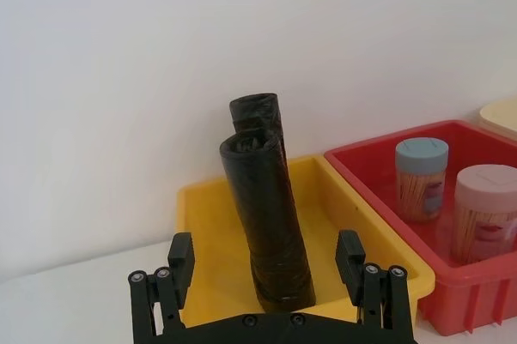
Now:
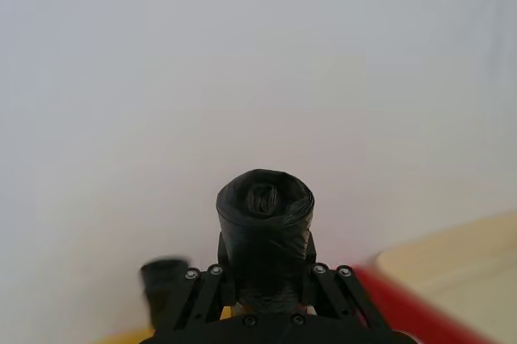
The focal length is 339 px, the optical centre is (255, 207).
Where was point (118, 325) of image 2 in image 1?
[212, 167]
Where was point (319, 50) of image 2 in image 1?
out of view
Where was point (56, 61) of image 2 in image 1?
out of view
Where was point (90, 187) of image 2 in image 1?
[179, 20]
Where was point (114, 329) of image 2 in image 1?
[209, 171]
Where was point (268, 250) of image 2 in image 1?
moved
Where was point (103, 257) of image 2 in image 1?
[195, 96]
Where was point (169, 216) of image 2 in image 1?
[255, 52]
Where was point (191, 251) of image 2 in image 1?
[276, 91]
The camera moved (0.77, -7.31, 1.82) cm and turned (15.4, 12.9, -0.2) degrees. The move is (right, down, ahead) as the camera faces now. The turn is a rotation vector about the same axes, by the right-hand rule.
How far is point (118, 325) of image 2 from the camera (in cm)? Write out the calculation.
Match in image 1: (212, 167)
Lens distortion: small
Corrected for the turn = (212, 167) rotated by (-15.4, -12.9, 0.2) degrees = (130, 259)
Disparity in y = 259 − 325 = -66 px
Pixels from centre = 259 − 207 = 52 px
Depth = (focal length × move down − pixels from centre × move ahead) ÷ disparity = (339 × (-7.31) − 52 × 1.82) ÷ (-66) = (-2478.09 − 94.64) ÷ (-66) = -2572.73 ÷ (-66) = 39.0 cm
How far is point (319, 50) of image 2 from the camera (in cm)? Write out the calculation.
Match in image 1: out of view, so can't triangulate
Estimated depth ≈ 37.9 cm
